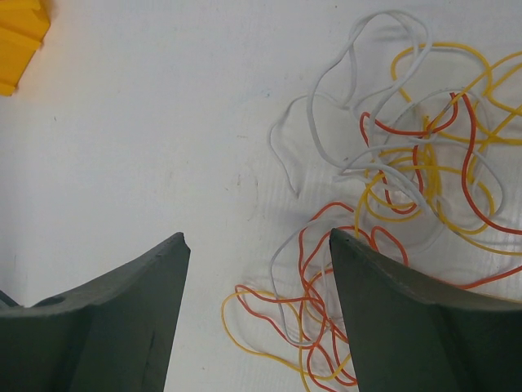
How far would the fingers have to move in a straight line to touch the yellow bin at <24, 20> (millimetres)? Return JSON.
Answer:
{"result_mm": 439}
